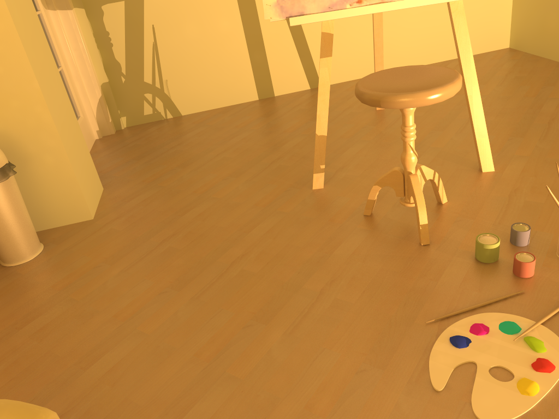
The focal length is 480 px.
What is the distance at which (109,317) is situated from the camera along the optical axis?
1.65 meters

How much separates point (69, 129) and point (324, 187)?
1.22 meters

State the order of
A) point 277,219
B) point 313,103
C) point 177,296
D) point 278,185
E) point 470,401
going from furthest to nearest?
point 313,103
point 278,185
point 277,219
point 177,296
point 470,401

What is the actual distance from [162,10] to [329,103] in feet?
4.18

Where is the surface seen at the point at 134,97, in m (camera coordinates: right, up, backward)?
(-1.03, 0.80, -3.45)

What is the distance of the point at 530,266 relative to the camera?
147 cm

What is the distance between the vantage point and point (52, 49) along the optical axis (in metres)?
2.94

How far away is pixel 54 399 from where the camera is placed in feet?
4.49

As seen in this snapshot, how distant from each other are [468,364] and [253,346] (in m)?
0.59

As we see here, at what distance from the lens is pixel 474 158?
2.24m

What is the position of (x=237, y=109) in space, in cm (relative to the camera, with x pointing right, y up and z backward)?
(-30, 72, -348)

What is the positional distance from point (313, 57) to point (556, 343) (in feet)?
9.03

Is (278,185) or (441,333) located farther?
(278,185)

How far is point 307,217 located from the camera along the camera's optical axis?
2.01 m

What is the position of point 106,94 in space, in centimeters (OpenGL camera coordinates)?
(-121, 80, -338)

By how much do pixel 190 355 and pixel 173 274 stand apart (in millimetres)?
442

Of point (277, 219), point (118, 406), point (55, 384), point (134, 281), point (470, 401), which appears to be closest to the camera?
point (470, 401)

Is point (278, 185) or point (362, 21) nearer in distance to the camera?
point (278, 185)

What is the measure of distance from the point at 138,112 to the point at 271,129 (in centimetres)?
111

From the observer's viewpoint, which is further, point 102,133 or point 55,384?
point 102,133

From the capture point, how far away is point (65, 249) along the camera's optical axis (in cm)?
210

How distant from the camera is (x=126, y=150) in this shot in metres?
3.09

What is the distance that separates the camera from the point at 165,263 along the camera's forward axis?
188 centimetres
